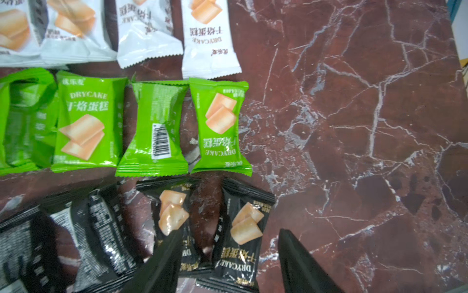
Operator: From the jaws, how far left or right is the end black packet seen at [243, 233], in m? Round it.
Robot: 0.01 metres right
